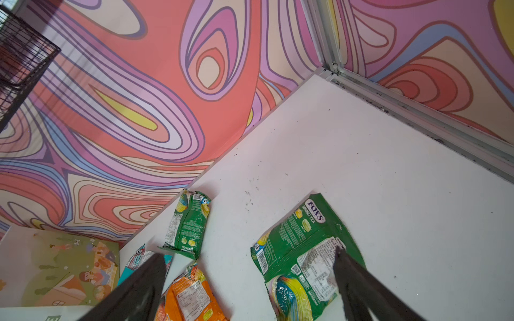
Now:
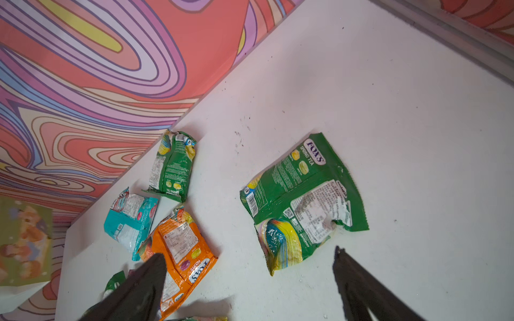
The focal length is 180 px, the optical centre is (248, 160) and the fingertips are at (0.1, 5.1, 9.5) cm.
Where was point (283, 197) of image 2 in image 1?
[290, 253]
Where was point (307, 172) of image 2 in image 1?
[310, 229]
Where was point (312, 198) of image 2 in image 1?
[315, 255]
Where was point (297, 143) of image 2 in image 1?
[299, 202]
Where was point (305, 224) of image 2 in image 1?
[312, 281]
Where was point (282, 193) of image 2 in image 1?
[289, 249]
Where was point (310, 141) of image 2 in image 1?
[310, 201]
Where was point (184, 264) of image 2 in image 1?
out of view
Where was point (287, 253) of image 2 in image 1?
[298, 313]
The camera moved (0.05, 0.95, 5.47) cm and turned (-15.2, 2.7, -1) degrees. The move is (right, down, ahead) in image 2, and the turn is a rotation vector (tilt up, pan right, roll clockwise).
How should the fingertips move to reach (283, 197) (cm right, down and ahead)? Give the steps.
In image 1: (290, 253)
Lens distortion: small
Without the rotation = (290, 253) rotated by (15.2, -2.7, 1) degrees = (277, 199)
Parallax in x = 277 - 283 = -6 px, too small to triangulate
Depth by eye ≈ 25.5 cm
Right of the camera ≈ 5.0 cm
Down from the camera ≈ 4.9 cm
From the fingertips = (right, down, depth) - fingertips = (5.0, 4.9, 25.5) - (0.1, 5.1, 9.5) = (4.9, -0.2, 16.0) cm
Is that point where the fingertips would close? no
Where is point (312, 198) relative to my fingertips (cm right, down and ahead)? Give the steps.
In image 1: (315, 255)
Lens distortion: small, but non-square pixels can throw off triangulation
Depth by eye ≈ 22.9 cm
Right of the camera ≈ 8.1 cm
Down from the camera ≈ 4.6 cm
From the fingertips = (right, down, depth) - fingertips = (8.1, 4.6, 22.9) - (0.1, 5.1, 9.5) = (8.0, -0.5, 13.4) cm
Is that point where the fingertips would close? no
